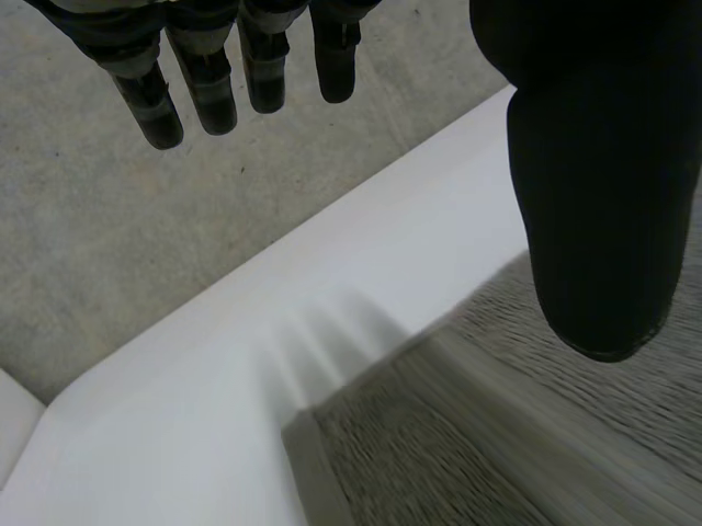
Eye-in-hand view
pixel (x=154, y=437) camera depth (inches): 12.4
pixel (x=223, y=203) / pixel (x=154, y=437) distance (inches): 12.0
how much farther pixel (x=72, y=214) is than pixel (x=34, y=464) (inches): 3.9
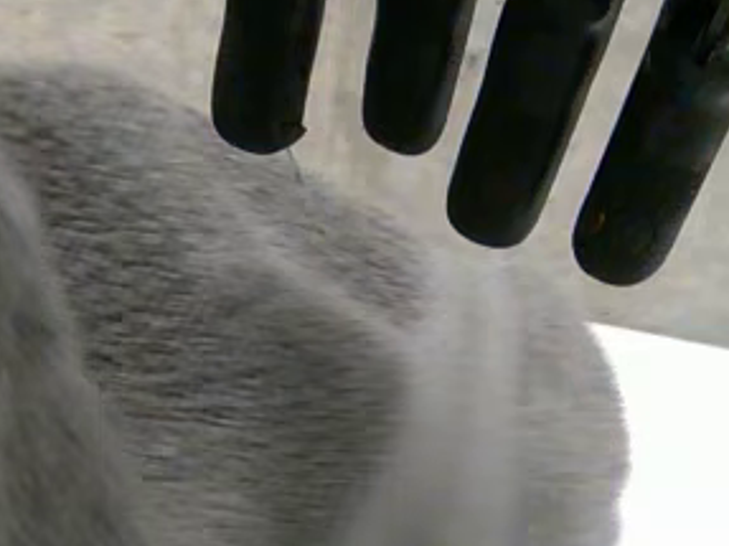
pixel (x=425, y=184) camera depth (inches): 26.9
pixel (x=676, y=290) / pixel (x=69, y=13) distance (inches): 18.7
how much farther pixel (x=69, y=13) is than pixel (x=651, y=288) (inches): 4.1
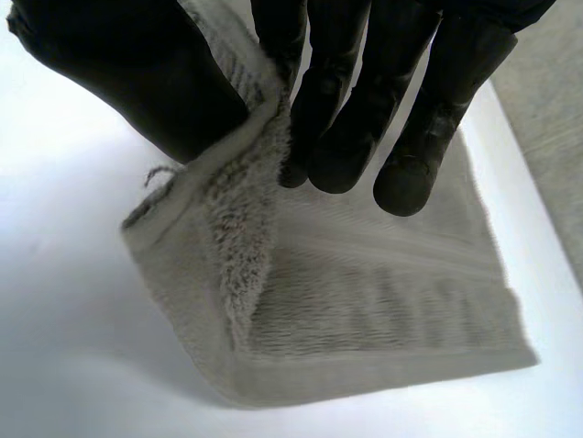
pixel (x=530, y=45) camera depth (inches): 24.4
pixel (x=521, y=58) / pixel (x=516, y=367) distance (inches): 21.1
